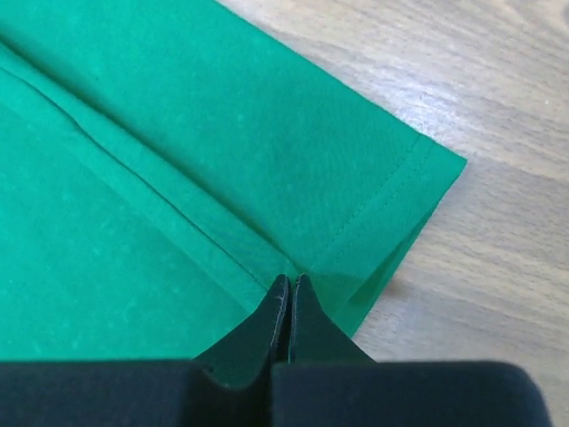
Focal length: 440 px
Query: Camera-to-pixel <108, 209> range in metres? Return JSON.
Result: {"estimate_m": 0.186}
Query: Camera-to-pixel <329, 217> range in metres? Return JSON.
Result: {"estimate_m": 0.170}
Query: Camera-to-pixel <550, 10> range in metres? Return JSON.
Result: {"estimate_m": 0.153}
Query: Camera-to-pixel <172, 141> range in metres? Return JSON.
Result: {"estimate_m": 0.176}
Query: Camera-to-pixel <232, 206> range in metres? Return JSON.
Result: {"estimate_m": 0.176}
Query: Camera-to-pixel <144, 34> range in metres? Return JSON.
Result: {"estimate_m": 0.173}
